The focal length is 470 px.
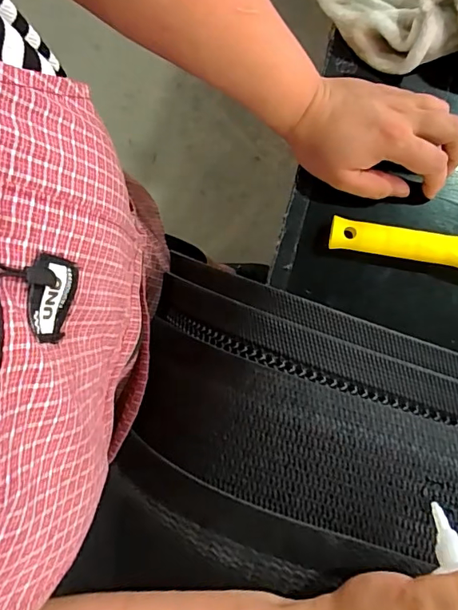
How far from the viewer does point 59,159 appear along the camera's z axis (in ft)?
0.68

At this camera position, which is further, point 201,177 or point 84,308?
point 201,177

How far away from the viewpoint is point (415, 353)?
14.21 inches

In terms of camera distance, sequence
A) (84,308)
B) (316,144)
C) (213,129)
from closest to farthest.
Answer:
(84,308), (316,144), (213,129)

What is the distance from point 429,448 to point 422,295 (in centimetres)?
11.4

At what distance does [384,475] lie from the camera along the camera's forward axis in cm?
35.7

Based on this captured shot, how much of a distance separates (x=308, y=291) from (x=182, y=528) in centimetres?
19.7

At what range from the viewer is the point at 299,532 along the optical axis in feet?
1.17

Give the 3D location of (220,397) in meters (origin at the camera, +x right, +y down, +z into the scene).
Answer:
(-0.005, 0.067, 0.377)

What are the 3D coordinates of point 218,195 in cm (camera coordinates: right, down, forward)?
(-2.7, -31.2, 127.6)

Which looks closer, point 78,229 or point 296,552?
point 78,229

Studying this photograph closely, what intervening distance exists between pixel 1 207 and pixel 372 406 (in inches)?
11.31

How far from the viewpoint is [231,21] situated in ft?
0.94

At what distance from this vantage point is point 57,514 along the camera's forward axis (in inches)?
9.45

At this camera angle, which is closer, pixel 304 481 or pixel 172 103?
pixel 304 481

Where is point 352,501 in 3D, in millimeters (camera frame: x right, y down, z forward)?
(90, 136, 359)

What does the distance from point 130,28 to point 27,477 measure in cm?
27.1

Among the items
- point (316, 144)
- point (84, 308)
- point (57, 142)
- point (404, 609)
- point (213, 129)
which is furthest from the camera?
point (213, 129)

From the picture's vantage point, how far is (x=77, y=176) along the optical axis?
0.22 metres

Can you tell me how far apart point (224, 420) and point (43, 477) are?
16.7 cm

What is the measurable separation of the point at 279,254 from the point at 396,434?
16.3 centimetres

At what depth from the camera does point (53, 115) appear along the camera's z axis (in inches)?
8.05

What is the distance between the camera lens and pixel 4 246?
18.5 cm
